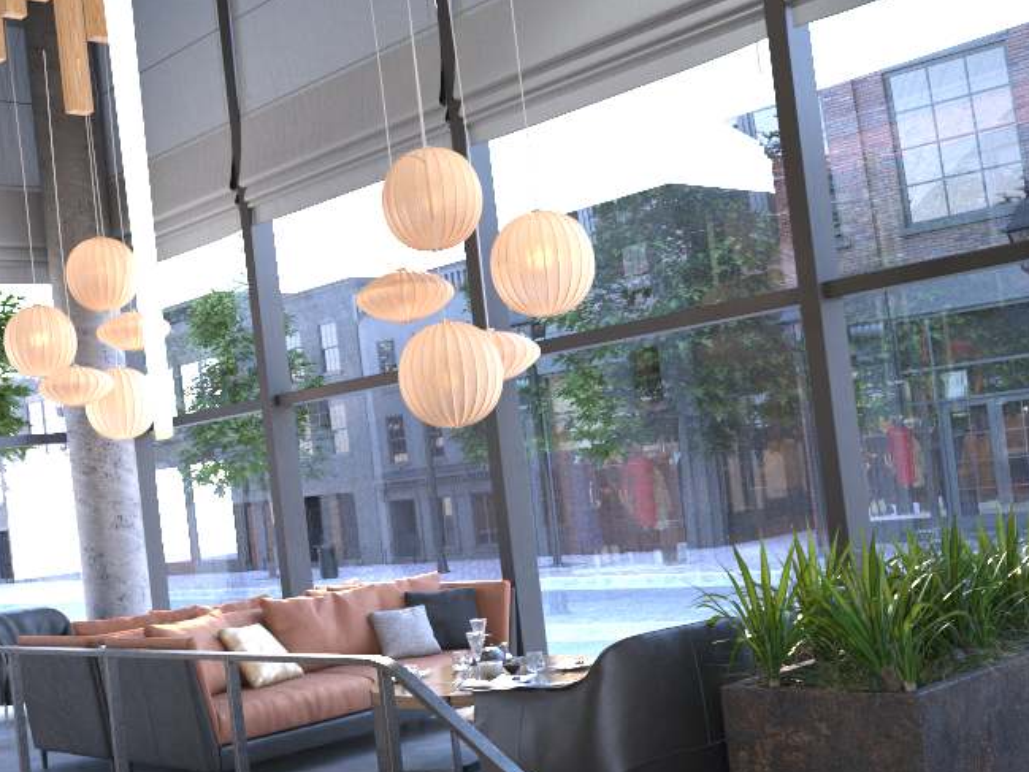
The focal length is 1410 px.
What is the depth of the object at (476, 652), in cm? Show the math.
Edge pixels: (478, 630), (476, 677)
Real size ≈ 20.7 cm
Apparent size = √((478 - 476)² + (677 - 630)²) = 47 px
Depth = focal length × real size / apparent size = 1410 × 20.7 / 47 = 621.0 cm
